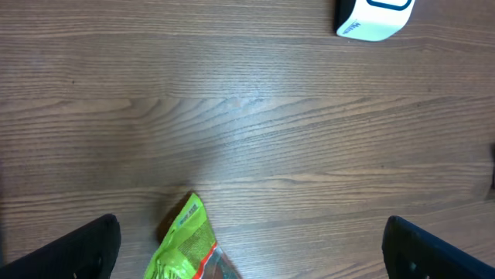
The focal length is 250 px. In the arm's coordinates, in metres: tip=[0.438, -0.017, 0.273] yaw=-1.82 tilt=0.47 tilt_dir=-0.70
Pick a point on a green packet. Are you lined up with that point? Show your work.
Green packet: at (189, 258)
Spot straight below the gripper: (206, 155)
Gap right in the image ≈ -0.023 m
Gap up in the image ≈ -0.119 m
Image right, in the arm's axes = (cos(yaw), sin(yaw)) = (cos(-1.82), sin(-1.82)) = (-0.247, -0.969)
Image up, in the arm's axes = (-sin(yaw), cos(yaw)) = (0.969, -0.247)
Move = gap right × image right + gap up × image up = -0.023 × (-0.247, -0.969) + (-0.119) × (0.969, -0.247) = (-0.110, 0.052) m
New position = tip + move = (0.438, -0.017) + (-0.110, 0.052) = (0.328, 0.035) m
Length of the move = √((-0.110)² + 0.052²) = 0.122 m
Lined up (within 0.02 m)? 0.122 ≥ 0.02, so no
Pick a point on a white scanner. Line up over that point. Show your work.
White scanner: at (372, 19)
Spot straight below the gripper: (206, 155)
Gap right in the image ≈ 0.223 m
Gap up in the image ≈ 0.193 m
Image right, in the arm's axes = (cos(yaw), sin(yaw)) = (cos(-1.82), sin(-1.82)) = (-0.247, -0.969)
Image up, in the arm's axes = (-sin(yaw), cos(yaw)) = (0.969, -0.247)
Move = gap right × image right + gap up × image up = 0.223 × (-0.247, -0.969) + 0.193 × (0.969, -0.247) = (0.132, -0.264) m
New position = tip + move = (0.438, -0.017) + (0.132, -0.264) = (0.570, -0.281) m
Length of the move = √(0.132² + (-0.264)²) = 0.295 m
Lined up before moving (within 0.02 m)? 0.295 ≥ 0.02, so no
